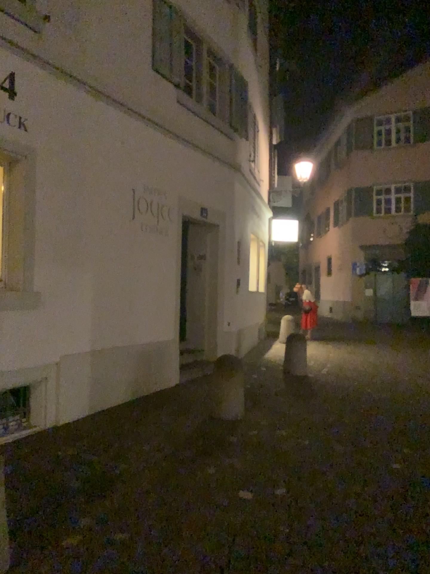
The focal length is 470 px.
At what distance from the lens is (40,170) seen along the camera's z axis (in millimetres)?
4547

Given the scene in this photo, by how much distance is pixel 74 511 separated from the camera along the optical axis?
306cm

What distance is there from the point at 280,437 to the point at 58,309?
252cm

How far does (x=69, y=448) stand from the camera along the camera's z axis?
4152mm

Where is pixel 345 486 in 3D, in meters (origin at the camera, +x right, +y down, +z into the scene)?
(0.99, 1.56, 3.61)

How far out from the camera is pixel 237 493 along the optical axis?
11.1ft

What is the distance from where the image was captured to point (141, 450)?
4137mm

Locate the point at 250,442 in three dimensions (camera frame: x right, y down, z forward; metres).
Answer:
(0.34, 1.51, 4.44)

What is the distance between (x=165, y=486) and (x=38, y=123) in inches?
134

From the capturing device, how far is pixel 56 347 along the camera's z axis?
471 centimetres

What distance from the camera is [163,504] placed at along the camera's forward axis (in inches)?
125

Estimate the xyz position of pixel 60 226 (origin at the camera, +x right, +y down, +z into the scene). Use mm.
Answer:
(-1539, -543, 4754)

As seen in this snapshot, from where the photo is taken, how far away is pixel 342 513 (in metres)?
3.20

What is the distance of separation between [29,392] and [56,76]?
121 inches

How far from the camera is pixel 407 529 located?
3039 mm
